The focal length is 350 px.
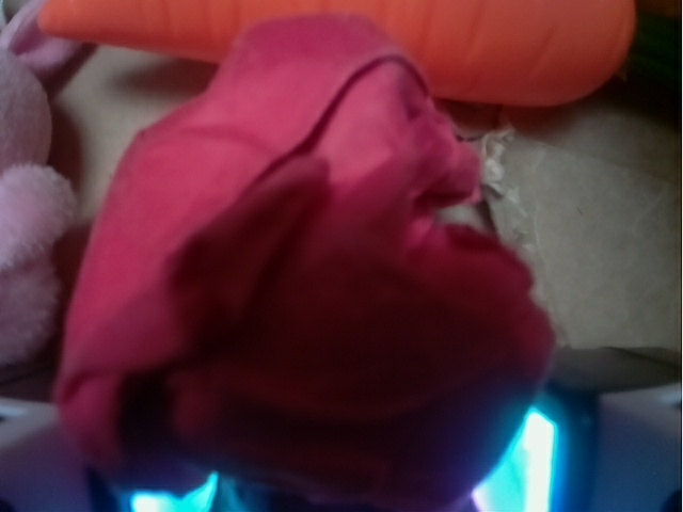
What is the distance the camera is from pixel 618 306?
62mm

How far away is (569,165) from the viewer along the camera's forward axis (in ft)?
0.21

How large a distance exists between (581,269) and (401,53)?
1.98 inches

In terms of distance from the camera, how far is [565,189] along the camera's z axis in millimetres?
65

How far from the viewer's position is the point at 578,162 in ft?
0.21

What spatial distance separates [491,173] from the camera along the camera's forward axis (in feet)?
0.21

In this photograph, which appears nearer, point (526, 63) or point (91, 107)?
point (526, 63)

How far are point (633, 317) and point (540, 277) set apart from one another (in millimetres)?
20

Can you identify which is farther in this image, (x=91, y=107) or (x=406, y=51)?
(x=91, y=107)

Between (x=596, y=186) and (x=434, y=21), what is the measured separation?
46 millimetres

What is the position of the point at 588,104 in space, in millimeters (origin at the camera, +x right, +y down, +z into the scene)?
(54, -32, 66)

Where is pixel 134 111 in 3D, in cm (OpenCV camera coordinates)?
(-3.8, -3.0, 6.8)

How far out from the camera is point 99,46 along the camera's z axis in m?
0.07

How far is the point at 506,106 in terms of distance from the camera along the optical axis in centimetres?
6.6

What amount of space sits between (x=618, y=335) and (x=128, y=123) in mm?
103

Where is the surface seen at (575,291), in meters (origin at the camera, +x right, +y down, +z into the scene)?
(0.046, 0.006, 0.062)

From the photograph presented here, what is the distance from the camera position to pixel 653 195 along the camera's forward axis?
6.4 centimetres

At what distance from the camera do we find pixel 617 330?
0.202ft
